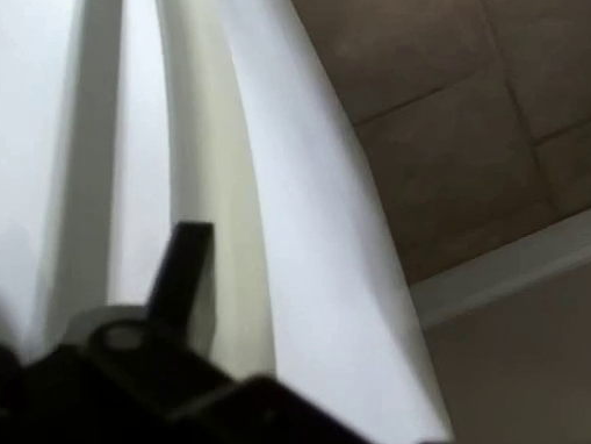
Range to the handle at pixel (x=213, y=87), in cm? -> Approximately 21.7cm.
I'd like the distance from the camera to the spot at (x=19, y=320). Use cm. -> Approximately 18.1cm.
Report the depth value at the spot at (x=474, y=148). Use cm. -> Approximately 126.5cm.
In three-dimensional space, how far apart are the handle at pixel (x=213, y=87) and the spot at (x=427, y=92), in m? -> Approximately 0.999m.
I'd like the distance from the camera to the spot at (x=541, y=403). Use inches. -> Approximately 50.0in.
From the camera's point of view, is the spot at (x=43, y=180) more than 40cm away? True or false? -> False.
